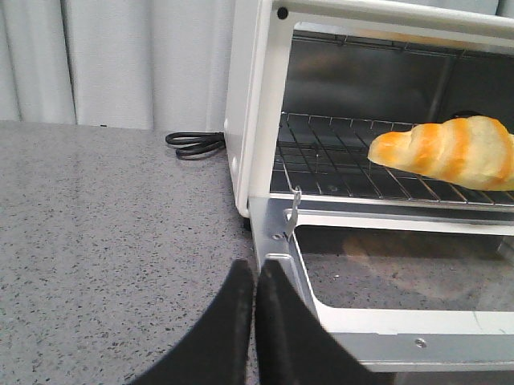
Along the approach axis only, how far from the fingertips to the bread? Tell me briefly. I'd say 7.7 inches.
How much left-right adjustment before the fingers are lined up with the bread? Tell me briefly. For the bread: 6.4 inches right.
